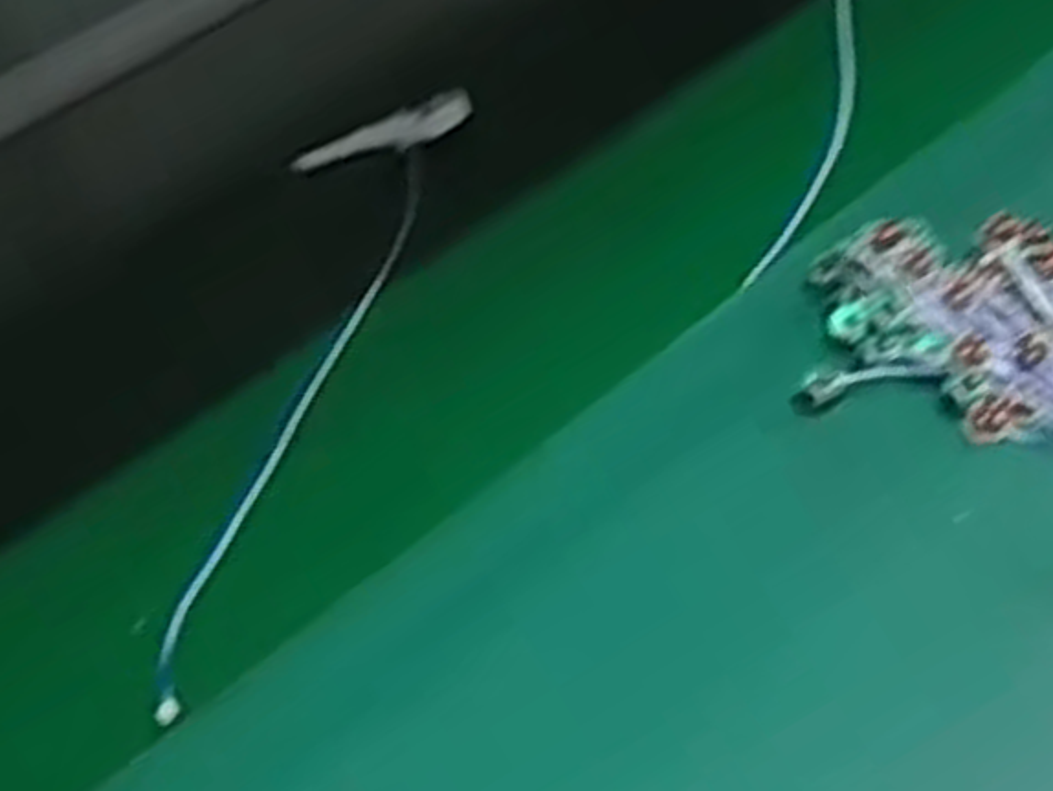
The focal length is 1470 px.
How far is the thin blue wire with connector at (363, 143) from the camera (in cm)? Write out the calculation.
Edges: (460, 89), (156, 726)
Actual span ≈ 31.3 cm
Apparent span = √((460 − 156)² + (726 − 89)²) = 706 px
Depth = focal length × actual span ÷ apparent span = 1470 × 31.3 ÷ 706 = 65.2 cm
